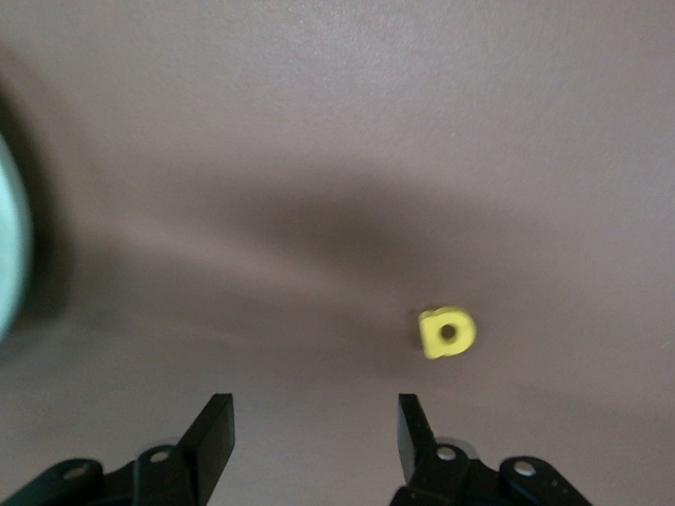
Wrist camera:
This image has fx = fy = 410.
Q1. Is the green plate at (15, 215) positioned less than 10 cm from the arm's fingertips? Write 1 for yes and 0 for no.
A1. 0

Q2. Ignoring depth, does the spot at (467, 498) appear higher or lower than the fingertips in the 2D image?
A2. lower

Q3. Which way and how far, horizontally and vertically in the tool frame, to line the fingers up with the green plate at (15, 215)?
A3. 12.6 cm to the left, 7.9 cm up

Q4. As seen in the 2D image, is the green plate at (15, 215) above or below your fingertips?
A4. above

